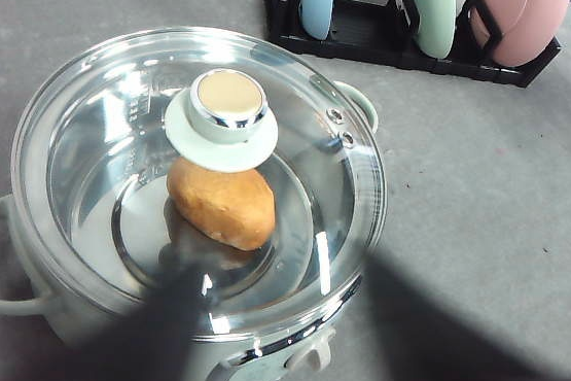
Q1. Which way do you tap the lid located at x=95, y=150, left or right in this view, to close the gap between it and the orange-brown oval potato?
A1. Right

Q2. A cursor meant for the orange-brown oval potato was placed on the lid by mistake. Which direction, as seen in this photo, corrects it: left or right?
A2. Right

